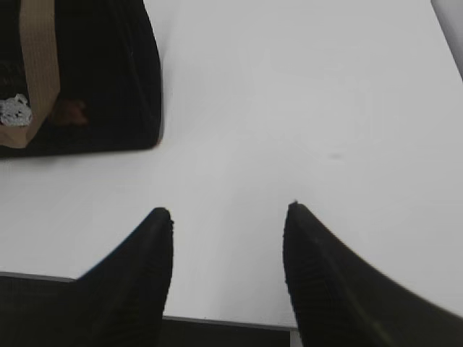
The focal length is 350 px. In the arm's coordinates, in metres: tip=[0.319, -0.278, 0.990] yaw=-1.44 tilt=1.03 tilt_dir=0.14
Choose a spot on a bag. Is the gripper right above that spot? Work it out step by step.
Bag: pixel (106, 108)
Where the gripper would land: (230, 342)
Gap right in the image ≈ -0.118 m
Gap up in the image ≈ 0.198 m
Image right, in the arm's axes = (cos(yaw), sin(yaw)) = (cos(-1.44), sin(-1.44)) = (0.130, -0.991)
Image up, in the arm's axes = (-sin(yaw), cos(yaw)) = (0.991, 0.130)
Move = gap right × image right + gap up × image up = -0.118 × (0.130, -0.991) + 0.198 × (0.991, 0.130) = (0.181, 0.143) m
Goal = tip + move = (0.319, -0.278) + (0.181, 0.143) = (0.500, -0.135) m
Distance to move = √(0.181² + 0.143²) = 0.231 m
Lined up (within 0.02 m)? 0.231 ≥ 0.02, so no
